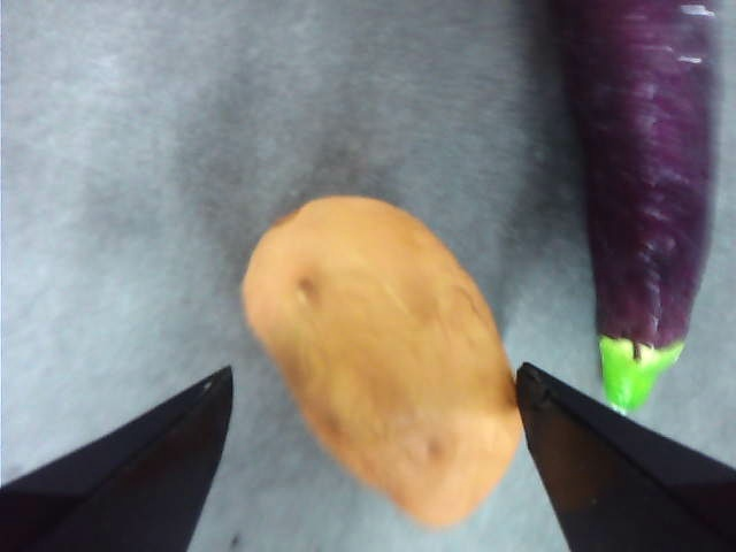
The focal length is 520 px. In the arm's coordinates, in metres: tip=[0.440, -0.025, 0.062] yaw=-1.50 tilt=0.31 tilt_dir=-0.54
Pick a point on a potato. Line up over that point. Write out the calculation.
Potato: pixel (376, 328)
Spot straight below the gripper: (376, 382)
Gap right in the picture ≈ -0.002 m
Gap up in the picture ≈ 0.015 m
Picture right, in the arm's axes = (cos(yaw), sin(yaw)) = (cos(-1.50), sin(-1.50)) = (0.071, -0.997)
Picture up, in the arm's axes = (-sin(yaw), cos(yaw)) = (0.997, 0.071)
Move = gap right · picture right + gap up · picture up = -0.002 · (0.071, -0.997) + 0.015 · (0.997, 0.071) = (0.015, 0.003) m
Target = tip + move = (0.440, -0.025) + (0.015, 0.003) = (0.455, -0.022) m
Length of the move = √(0.015² + 0.003²) = 0.015 m
Lined up already (within 0.02 m)? 0.015 < 0.02, so yes
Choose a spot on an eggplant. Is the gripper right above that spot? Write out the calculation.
Eggplant: pixel (639, 62)
Spot straight below the gripper: (376, 382)
Gap right in the picture ≈ 0.074 m
Gap up in the picture ≈ 0.082 m
Picture right, in the arm's axes = (cos(yaw), sin(yaw)) = (cos(-1.50), sin(-1.50)) = (0.071, -0.997)
Picture up, in the arm's axes = (-sin(yaw), cos(yaw)) = (0.997, 0.071)
Move = gap right · picture right + gap up · picture up = 0.074 · (0.071, -0.997) + 0.082 · (0.997, 0.071) = (0.087, -0.068) m
Target = tip + move = (0.440, -0.025) + (0.087, -0.068) = (0.527, -0.093) m
Length of the move = √(0.087² + (-0.068)²) = 0.110 m
Lined up (within 0.02 m)? 0.110 ≥ 0.02, so no
